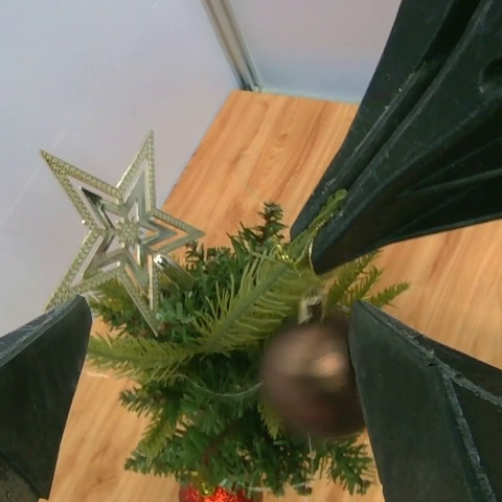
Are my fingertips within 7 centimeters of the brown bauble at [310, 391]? yes
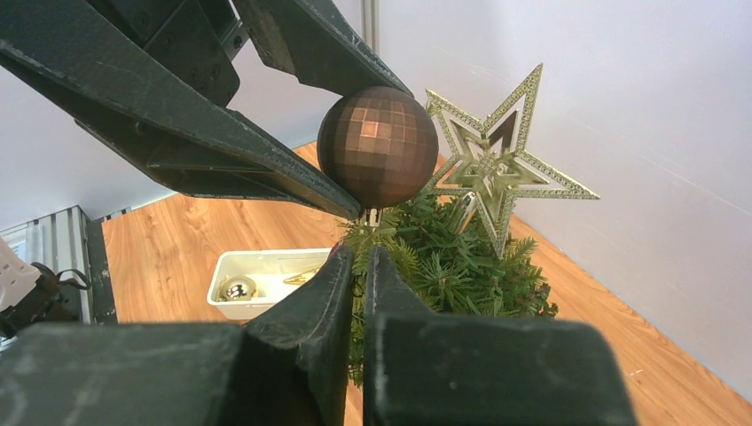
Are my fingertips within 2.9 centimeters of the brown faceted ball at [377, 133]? no
